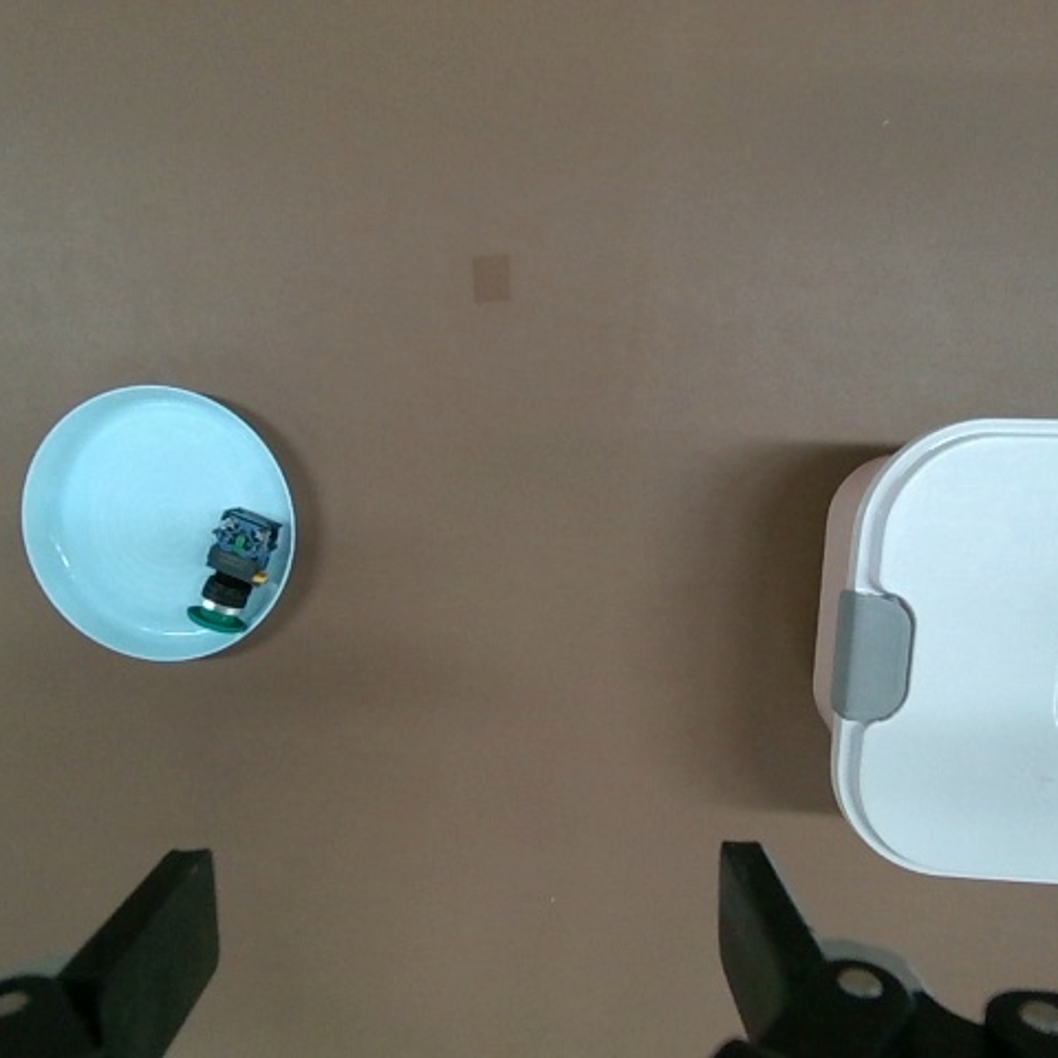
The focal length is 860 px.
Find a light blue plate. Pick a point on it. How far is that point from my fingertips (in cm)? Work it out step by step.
Where the fingertips would meet: pixel (473, 861), depth ≈ 16.4 cm
Light blue plate: pixel (135, 474), depth ≈ 57.7 cm
Forward = object depth − fingertip depth = 57.7 − 16.4 = 41.3 cm
Right of the fingertips ≈ -25.5 cm
Down from the fingertips ≈ -10.5 cm
Straight-line distance = √(forward² + right² + down²) = √(41.3² + (-25.5)² + (-10.5)²) = 49.7 cm
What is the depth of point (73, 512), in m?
0.58
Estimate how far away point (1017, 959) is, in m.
0.61
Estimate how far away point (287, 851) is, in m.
0.62
